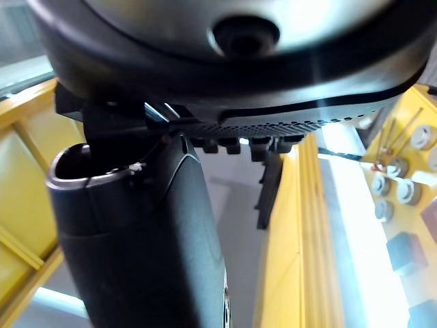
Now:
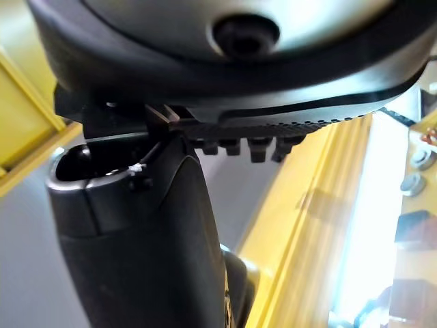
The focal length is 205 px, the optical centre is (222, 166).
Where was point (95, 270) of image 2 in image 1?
on the gripper
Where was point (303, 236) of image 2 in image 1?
[304, 308]
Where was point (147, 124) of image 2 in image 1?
on the gripper
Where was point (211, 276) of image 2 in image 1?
on the gripper
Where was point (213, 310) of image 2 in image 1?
on the gripper
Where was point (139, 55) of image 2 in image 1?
on the gripper
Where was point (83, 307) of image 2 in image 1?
on the gripper
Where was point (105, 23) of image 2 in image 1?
on the gripper
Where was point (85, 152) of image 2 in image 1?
on the gripper
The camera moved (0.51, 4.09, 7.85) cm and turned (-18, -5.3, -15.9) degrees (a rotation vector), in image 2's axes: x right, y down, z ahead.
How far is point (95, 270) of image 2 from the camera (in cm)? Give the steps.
Match in image 1: it moves with the camera, so can't triangulate
Estimated depth ~ 4.9 cm
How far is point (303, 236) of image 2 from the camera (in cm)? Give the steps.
Match in image 1: (304, 308)
Lens distortion: small
With the camera's turn undone = (304, 308) rotated by (18, 5.3, 15.9) degrees = (283, 247)
Disparity in x = 283 - 303 = -20 px
Pixels from centre = 283 - 222 = 61 px
Depth = (focal length * move right - pixels from centre * move ahead) / disparity = (205 * 0.51 - 61 * 7.85) / (-20) = (104.55 - 478.85) / (-20) = -374.3 / (-20) = 18.7 cm
